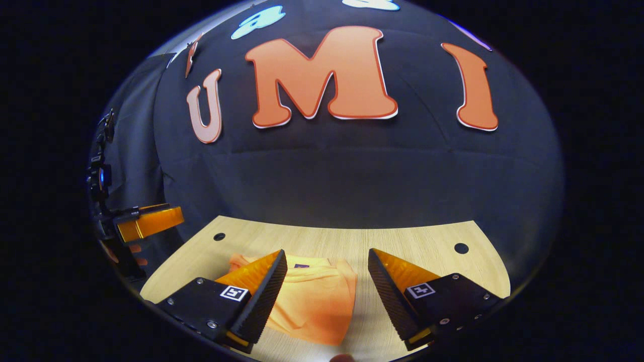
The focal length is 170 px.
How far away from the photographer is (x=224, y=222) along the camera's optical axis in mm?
593

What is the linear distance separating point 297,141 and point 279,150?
0.201ft

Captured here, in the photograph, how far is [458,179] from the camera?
0.329 meters

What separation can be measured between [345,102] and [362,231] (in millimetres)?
418

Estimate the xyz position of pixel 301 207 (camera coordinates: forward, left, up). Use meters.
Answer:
(0.505, 0.070, -0.082)

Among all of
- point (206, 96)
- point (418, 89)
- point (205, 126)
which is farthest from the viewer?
point (205, 126)

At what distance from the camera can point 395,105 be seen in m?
0.283

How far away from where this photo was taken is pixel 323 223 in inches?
20.56

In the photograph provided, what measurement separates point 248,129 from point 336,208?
14.33 inches

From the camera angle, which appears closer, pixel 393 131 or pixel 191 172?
pixel 393 131

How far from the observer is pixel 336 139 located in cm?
36.0

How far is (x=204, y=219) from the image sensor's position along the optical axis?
60.5 centimetres

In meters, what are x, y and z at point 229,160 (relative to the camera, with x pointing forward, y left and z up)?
(0.472, 0.314, 0.096)

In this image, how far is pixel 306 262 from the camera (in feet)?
1.243

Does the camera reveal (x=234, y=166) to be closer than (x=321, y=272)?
No

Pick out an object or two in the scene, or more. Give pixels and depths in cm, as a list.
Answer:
- black cloth wall (351, 175): 40.4 cm
- collar (302, 265): 36.9 cm

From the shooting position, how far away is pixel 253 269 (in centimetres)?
9.9

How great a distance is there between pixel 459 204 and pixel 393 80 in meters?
0.441
